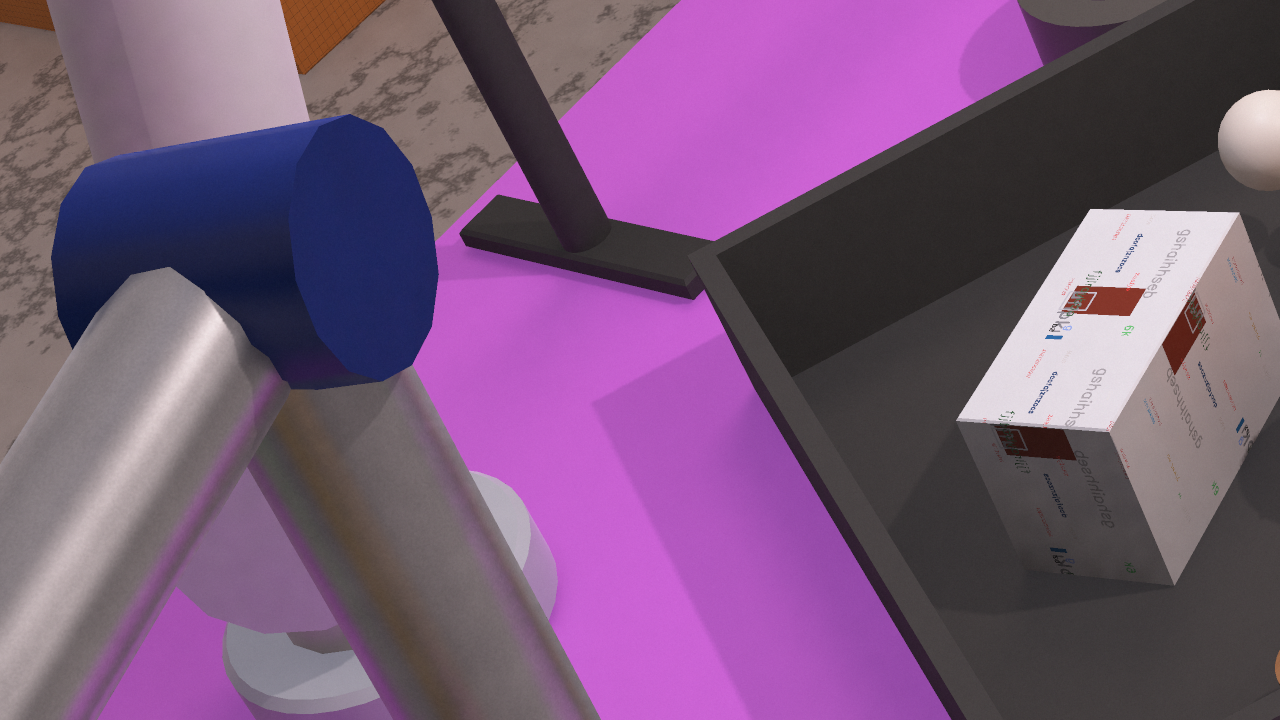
- camera range to the spot at (x=71, y=309): 0.75 meters.
- the box at pixel (x=1137, y=365) z distance from camera: 1.14 meters.
- more distant of the spot at (x=935, y=288) / the spot at (x=341, y=259): The spot at (x=935, y=288).
- depth to the spot at (x=964, y=585): 1.21 meters.
- the spot at (x=763, y=613) depth estimate: 1.25 meters.
